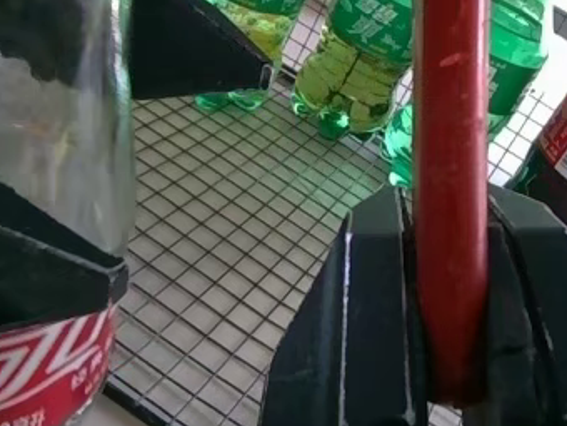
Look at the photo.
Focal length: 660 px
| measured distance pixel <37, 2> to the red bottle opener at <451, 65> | 8 cm |
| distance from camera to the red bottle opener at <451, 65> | 6 cm |
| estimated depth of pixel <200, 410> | 23 cm |
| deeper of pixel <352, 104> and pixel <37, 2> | Pixel <352, 104> |
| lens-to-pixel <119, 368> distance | 23 cm |
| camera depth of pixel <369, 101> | 36 cm |
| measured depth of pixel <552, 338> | 6 cm |
